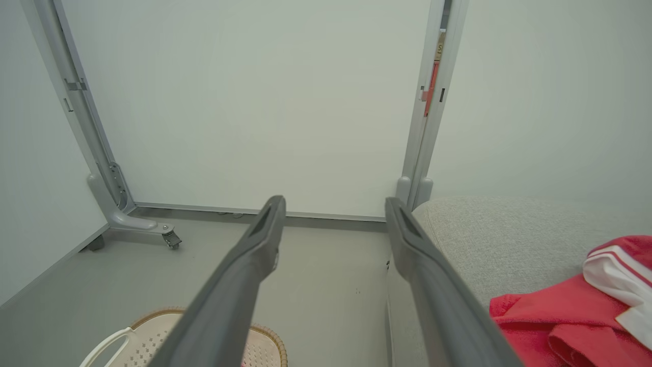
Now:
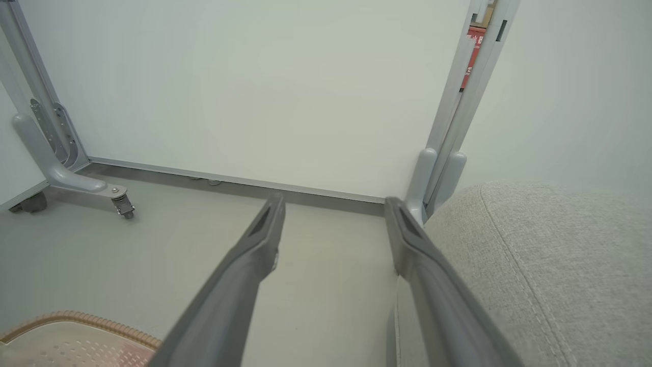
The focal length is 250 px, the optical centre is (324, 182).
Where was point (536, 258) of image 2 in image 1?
[446, 239]
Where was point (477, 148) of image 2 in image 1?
[438, 174]
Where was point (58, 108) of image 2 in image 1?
[113, 165]
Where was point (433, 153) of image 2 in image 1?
[407, 180]
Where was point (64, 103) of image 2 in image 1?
[118, 161]
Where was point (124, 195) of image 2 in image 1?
[172, 231]
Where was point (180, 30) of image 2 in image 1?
[217, 107]
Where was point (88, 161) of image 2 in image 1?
[135, 206]
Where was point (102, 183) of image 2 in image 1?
[153, 223]
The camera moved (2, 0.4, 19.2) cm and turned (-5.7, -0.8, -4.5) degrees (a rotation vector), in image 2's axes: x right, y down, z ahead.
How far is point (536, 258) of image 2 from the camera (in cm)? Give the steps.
In image 1: (446, 239)
Lens distortion: small
With the camera's turn undone = (446, 239) rotated by (5.7, 0.8, 4.5) degrees = (444, 223)
Parallax in x = 444 - 536 = -92 px
Pixels from centre = 444 - 324 = 120 px
Depth = (focal length * move right - pixels from centre * move ahead) / parallax = (250 * 2 - 120 * 19.2) / (-92) = (500 - 2304) / (-92) = -1804 / (-92) = 19.6 cm
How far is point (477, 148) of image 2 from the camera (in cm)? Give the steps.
In image 1: (438, 174)
Lens distortion: small
With the camera's turn undone = (438, 174) rotated by (5.7, 0.8, 4.5) degrees = (444, 158)
Parallax in x = 444 - 477 = -33 px
Pixels from centre = 444 - 324 = 120 px
Depth = (focal length * move right - pixels from centre * move ahead) / parallax = (250 * 2 - 120 * 19.2) / (-33) = (500 - 2304) / (-33) = -1804 / (-33) = 54.7 cm
